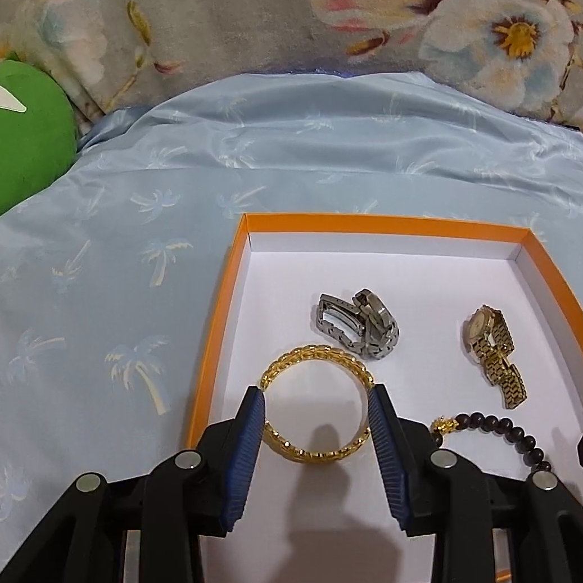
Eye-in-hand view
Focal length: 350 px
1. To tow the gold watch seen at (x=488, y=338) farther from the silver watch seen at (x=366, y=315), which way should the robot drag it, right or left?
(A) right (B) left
(A)
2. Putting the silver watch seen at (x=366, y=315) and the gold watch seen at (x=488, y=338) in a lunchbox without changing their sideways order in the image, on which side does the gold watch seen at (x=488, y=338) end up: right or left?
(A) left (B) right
(B)
